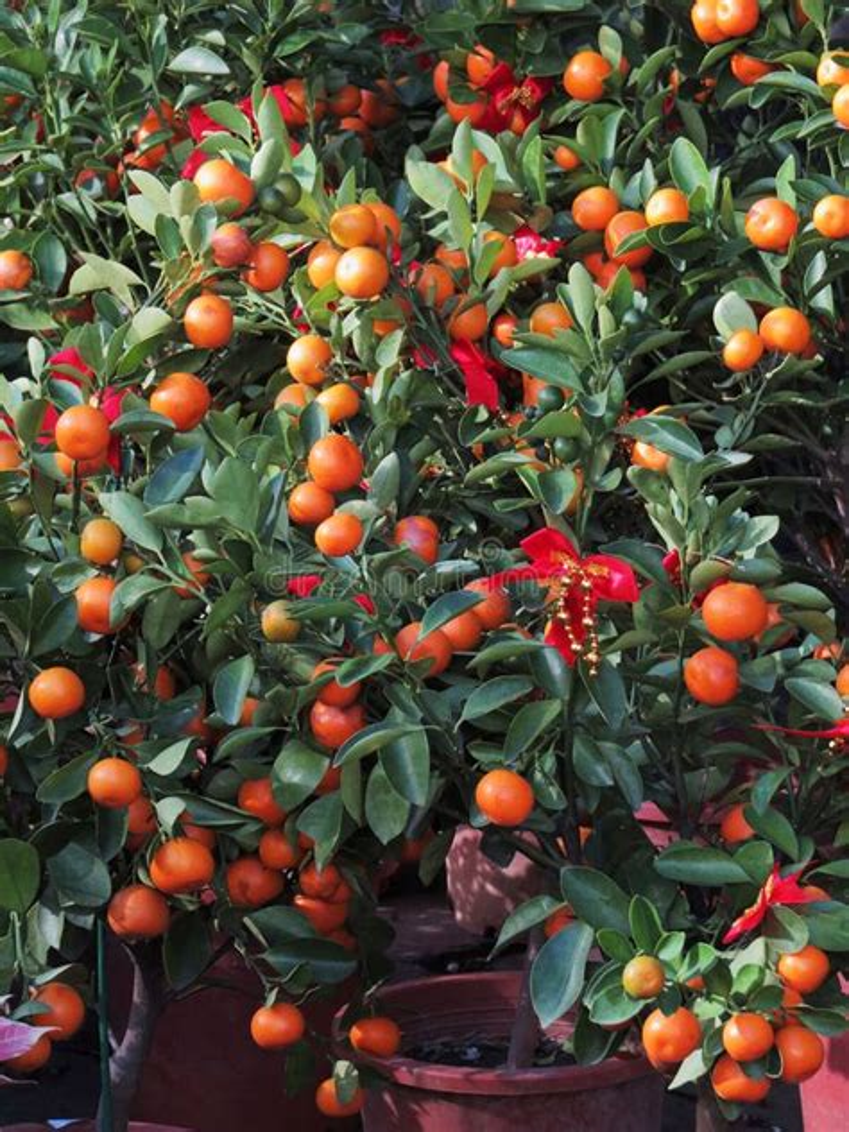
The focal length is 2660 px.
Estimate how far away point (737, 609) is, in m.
1.714
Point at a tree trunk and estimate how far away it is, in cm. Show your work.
Pixel: (525, 1014)
Opposite edges: (520, 1068), (534, 928)
Size in the image = sqrt((534 - 520)**2 + (1068 - 928)**2) = 141 px
True size ~ 10.9 cm
Distance from the camera = focal length * true size / size in the image = 2660 * 10.9 / 141 = 205.6 cm
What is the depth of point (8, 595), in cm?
177.5
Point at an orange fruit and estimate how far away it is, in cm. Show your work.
Pixel: (735, 611)
Opposite edges: (703, 615), (767, 609)
Size in the image = sqrt((767 - 703)**2 + (615 - 609)**2) = 64 px
True size ~ 4.2 cm
Distance from the camera = focal length * true size / size in the image = 2660 * 4.2 / 64 = 174.6 cm
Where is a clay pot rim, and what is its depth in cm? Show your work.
Pixel: (488, 1079)
Opposite edges: (334, 1029), (649, 1075)
Size in the image = sqrt((649 - 334)**2 + (1075 - 1029)**2) = 318 px
True size ~ 24.2 cm
Distance from the camera = focal length * true size / size in the image = 2660 * 24.2 / 318 = 202.4 cm
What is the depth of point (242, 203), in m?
1.834
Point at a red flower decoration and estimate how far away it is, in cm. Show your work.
Pixel: (572, 590)
Opposite edges: (536, 532), (599, 658)
Size in the image = sqrt((599 - 536)**2 + (658 - 532)**2) = 141 px
True size ~ 9.3 cm
Distance from the camera = focal length * true size / size in the image = 2660 * 9.3 / 141 = 175.4 cm
